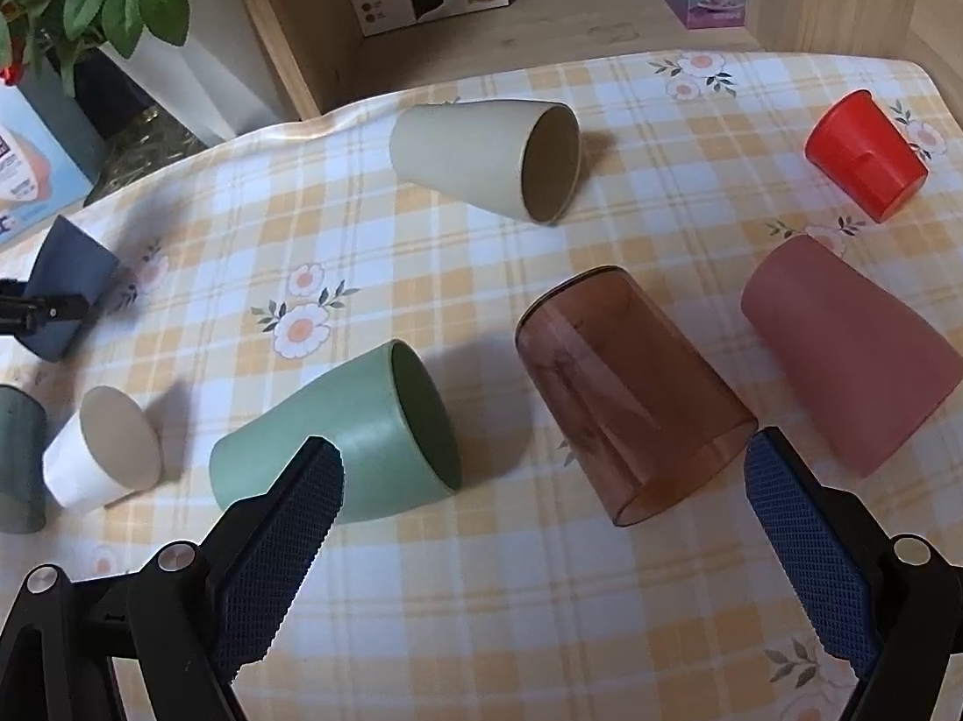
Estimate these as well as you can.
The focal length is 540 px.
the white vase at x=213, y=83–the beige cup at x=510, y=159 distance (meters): 0.283
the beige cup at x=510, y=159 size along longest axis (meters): 0.117
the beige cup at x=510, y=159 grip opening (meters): 0.061
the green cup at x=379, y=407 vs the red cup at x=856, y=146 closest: green cup
